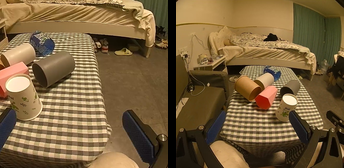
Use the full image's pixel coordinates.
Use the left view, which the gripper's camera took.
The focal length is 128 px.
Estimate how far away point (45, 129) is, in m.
0.235
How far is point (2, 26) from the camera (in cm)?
122.1
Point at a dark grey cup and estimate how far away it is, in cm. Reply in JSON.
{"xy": [53, 68], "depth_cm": 30.7}
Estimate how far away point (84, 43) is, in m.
0.546
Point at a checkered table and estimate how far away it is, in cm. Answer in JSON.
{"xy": [70, 109], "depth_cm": 27.7}
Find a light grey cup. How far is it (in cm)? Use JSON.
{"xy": [19, 56], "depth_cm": 36.2}
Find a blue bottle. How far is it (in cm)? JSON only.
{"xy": [42, 43], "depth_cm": 42.2}
